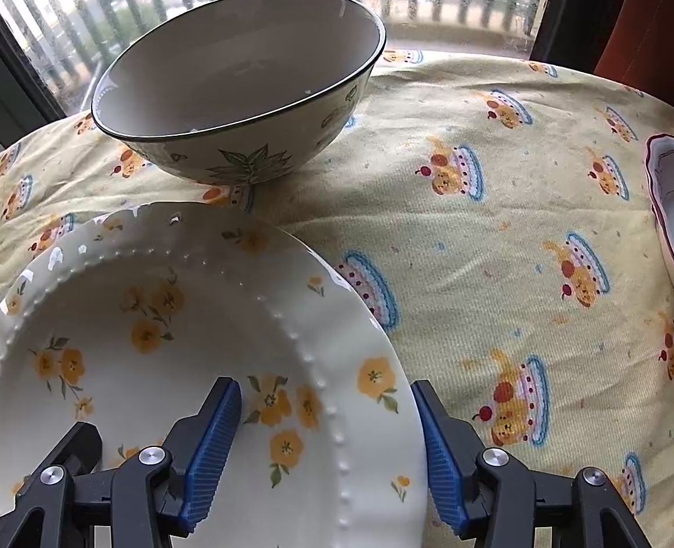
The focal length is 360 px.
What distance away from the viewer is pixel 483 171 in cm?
17.2

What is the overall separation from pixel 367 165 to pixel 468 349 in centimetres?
10.0

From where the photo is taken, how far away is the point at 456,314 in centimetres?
14.0

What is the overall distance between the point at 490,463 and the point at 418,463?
0.023 m

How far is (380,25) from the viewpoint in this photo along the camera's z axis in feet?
0.393

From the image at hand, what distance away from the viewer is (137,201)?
0.567 feet

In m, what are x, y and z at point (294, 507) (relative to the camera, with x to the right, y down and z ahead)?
(-0.014, 0.077, 0.099)

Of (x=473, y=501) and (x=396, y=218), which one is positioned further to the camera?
(x=396, y=218)

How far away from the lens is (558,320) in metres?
0.137

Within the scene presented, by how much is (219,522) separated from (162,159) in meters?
0.135

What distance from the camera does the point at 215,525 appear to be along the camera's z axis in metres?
0.103

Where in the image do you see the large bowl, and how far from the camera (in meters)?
[237,91], 0.164 meters

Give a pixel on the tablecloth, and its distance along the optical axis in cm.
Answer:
(525, 248), 15.3 cm

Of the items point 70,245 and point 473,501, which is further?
point 70,245

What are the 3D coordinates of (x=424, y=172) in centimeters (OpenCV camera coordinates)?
(4.4, -5.1, 17.0)

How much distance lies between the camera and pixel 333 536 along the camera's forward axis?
0.081 metres

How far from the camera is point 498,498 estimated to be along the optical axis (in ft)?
0.199

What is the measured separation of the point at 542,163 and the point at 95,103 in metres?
0.229

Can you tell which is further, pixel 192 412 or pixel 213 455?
pixel 192 412
